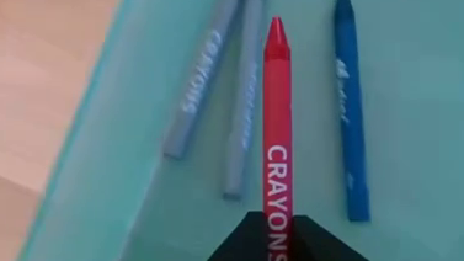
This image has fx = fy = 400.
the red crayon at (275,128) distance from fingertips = 28 mm
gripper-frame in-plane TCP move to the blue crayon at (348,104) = 30 mm to the right, 23 mm up
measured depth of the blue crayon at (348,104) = 152 mm
